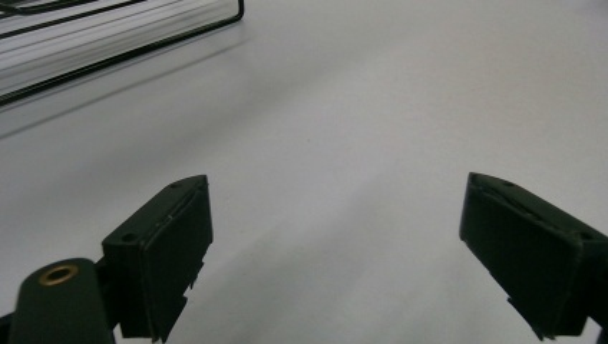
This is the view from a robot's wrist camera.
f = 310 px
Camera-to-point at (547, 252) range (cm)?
about 6.6 cm
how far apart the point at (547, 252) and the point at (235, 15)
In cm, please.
about 24.0 cm
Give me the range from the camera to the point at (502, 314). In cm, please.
about 12.3 cm
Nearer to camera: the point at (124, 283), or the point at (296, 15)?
the point at (124, 283)
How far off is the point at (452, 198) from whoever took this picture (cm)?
about 15.4 cm
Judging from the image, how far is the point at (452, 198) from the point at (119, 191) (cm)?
about 16.0 cm
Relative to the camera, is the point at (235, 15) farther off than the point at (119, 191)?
yes
